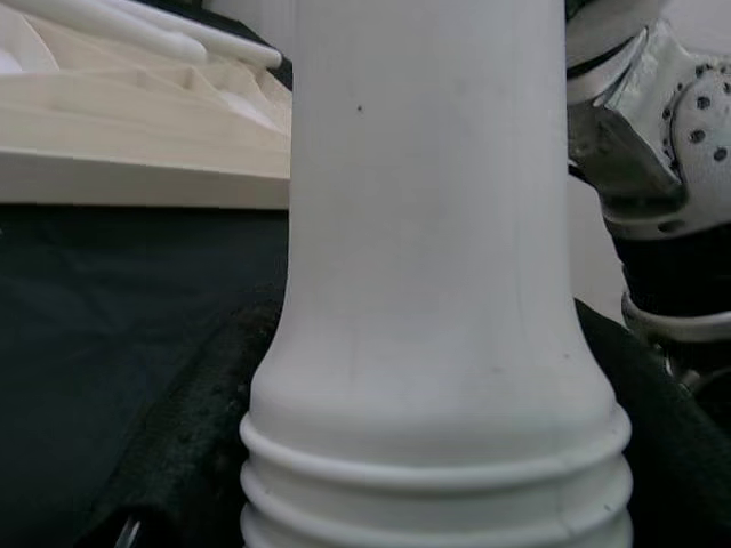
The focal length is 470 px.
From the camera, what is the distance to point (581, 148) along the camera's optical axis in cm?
18.4

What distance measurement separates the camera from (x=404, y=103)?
0.182 feet

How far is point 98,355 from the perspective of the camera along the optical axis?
0.755 ft

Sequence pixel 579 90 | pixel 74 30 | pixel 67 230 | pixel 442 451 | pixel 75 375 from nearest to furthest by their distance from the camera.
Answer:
1. pixel 442 451
2. pixel 579 90
3. pixel 75 375
4. pixel 67 230
5. pixel 74 30

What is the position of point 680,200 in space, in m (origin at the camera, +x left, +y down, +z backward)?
(-0.120, -0.028, -0.178)

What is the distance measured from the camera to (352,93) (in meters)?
0.058

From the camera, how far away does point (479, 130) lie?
0.056 metres

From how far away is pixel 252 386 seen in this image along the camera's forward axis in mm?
63

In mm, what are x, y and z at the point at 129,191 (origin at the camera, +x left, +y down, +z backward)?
(161, -55, -311)

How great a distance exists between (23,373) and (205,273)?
129 millimetres

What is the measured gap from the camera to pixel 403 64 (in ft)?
0.181

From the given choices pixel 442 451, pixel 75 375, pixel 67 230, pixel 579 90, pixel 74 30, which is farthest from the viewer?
pixel 74 30

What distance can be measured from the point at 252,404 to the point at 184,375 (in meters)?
0.012

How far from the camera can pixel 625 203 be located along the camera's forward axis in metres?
0.196

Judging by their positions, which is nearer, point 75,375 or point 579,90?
point 579,90

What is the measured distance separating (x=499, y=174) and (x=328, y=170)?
2.2 centimetres

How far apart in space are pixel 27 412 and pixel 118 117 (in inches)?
11.45

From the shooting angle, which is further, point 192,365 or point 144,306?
point 144,306

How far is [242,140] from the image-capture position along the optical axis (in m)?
0.497

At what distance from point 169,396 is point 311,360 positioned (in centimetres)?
2.1

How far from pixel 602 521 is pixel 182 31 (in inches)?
26.02

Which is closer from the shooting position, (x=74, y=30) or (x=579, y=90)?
(x=579, y=90)

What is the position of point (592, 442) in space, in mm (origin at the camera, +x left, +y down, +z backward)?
(-27, 20, -55)
